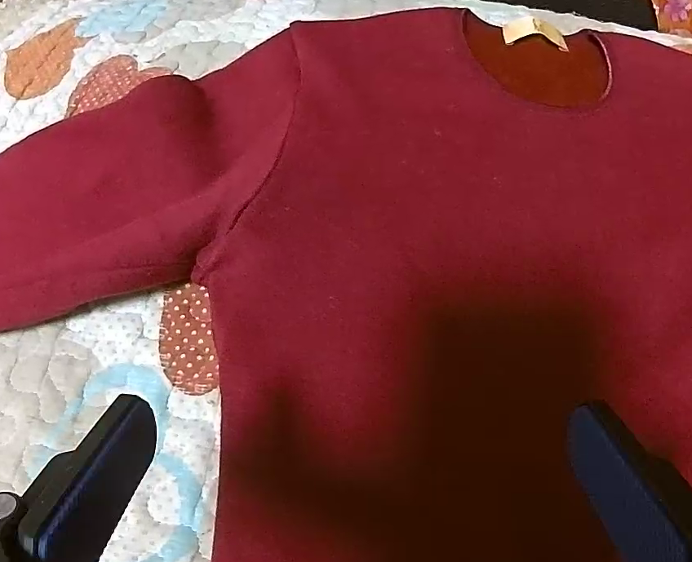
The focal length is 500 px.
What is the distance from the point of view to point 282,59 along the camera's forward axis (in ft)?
0.92

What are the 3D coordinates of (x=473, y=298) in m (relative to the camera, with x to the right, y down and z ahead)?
(0.052, 0.007, 0.203)

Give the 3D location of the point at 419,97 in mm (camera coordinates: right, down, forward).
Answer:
(40, -101, 264)

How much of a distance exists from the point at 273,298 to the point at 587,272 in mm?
136

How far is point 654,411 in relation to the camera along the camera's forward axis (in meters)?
0.17

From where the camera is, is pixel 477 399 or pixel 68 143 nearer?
pixel 477 399

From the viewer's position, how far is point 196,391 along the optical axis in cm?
20.3

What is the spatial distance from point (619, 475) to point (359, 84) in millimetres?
244

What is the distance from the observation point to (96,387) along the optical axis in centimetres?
20.3

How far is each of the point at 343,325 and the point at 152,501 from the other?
106 millimetres

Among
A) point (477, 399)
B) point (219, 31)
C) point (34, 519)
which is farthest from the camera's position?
point (219, 31)

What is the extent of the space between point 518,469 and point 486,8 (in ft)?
1.11

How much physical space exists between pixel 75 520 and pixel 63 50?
1.267 feet

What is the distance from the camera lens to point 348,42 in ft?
0.93

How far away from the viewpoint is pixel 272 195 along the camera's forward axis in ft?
0.75

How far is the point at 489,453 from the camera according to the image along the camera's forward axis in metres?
0.17

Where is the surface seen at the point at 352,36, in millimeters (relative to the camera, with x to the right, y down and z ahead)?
(4, -152, 287)

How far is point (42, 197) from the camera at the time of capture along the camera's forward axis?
231mm

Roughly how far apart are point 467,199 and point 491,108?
7.0cm

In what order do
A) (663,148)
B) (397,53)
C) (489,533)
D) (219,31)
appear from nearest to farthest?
(489,533) < (663,148) < (397,53) < (219,31)

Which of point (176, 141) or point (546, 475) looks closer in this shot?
point (546, 475)

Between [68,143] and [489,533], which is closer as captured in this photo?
[489,533]

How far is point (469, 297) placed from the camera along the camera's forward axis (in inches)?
7.98
